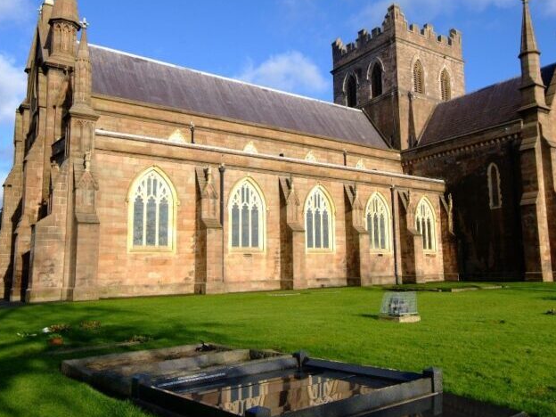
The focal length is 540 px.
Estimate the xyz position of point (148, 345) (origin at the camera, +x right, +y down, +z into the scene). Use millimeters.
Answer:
(-2306, 2456, 10001)

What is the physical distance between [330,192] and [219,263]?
28.1 ft

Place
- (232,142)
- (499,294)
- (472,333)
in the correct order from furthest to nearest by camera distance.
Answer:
(232,142), (499,294), (472,333)

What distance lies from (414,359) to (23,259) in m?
22.6

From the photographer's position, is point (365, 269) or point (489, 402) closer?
point (489, 402)

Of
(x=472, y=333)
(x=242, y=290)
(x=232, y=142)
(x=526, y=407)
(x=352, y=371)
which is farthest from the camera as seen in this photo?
(x=232, y=142)

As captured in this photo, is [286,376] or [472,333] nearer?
[286,376]

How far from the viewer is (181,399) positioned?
529 centimetres

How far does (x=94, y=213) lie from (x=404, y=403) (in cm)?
1947

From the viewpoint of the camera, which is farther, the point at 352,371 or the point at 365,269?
the point at 365,269

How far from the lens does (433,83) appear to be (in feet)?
148

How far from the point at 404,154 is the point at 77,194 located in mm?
25458

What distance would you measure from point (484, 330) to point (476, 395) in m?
5.33

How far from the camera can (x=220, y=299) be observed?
21.1 meters

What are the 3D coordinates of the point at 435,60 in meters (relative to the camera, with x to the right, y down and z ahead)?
(13.79, -13.01, 45.71)

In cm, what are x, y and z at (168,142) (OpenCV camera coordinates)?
(-508, -314, 2583)

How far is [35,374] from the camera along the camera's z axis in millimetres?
7726

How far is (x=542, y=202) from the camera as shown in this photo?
29.6 metres

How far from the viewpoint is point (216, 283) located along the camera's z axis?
82.6 ft

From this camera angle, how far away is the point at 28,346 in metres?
10.6

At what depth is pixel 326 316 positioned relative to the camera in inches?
552

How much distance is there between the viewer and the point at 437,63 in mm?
45821

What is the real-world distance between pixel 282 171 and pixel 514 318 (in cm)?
1806
